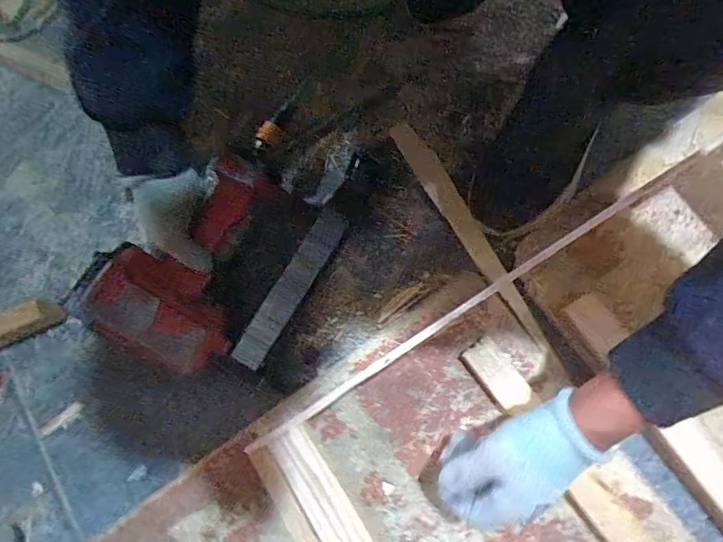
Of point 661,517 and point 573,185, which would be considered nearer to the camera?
point 661,517

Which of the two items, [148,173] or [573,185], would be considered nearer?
[148,173]

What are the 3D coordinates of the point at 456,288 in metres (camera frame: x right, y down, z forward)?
(0.108, 0.020, 0.498)

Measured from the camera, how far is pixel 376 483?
0.45 m

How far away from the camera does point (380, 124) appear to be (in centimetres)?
56.5

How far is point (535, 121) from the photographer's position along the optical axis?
524mm

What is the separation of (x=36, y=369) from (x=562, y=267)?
64.5 centimetres

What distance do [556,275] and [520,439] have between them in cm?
23.0

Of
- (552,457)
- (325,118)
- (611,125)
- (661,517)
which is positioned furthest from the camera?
(325,118)

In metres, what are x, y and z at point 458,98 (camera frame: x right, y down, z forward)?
(0.123, -0.217, 0.555)

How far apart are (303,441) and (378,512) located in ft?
0.38

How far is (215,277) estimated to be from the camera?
0.48m

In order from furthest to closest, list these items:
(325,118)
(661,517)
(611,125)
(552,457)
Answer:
(325,118) > (611,125) > (661,517) > (552,457)

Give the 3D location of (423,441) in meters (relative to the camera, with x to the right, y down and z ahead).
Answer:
(0.064, 0.177, 0.457)

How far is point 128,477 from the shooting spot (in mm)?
485

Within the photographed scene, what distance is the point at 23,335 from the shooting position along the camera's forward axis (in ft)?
1.74

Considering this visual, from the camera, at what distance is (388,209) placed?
1.745 ft

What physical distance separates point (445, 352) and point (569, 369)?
5.06 inches

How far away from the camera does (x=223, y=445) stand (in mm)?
473

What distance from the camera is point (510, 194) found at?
522 millimetres

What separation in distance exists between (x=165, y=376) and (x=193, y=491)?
12.3cm

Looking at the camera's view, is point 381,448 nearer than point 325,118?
Yes
